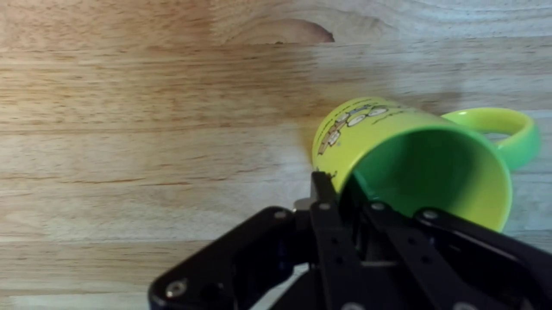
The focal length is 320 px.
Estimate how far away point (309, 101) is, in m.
0.23
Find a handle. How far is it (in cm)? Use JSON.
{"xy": [485, 119], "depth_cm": 20.2}
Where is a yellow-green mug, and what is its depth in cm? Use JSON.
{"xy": [422, 160], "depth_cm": 21.8}
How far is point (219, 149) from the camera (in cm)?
23.9
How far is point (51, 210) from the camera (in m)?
0.26
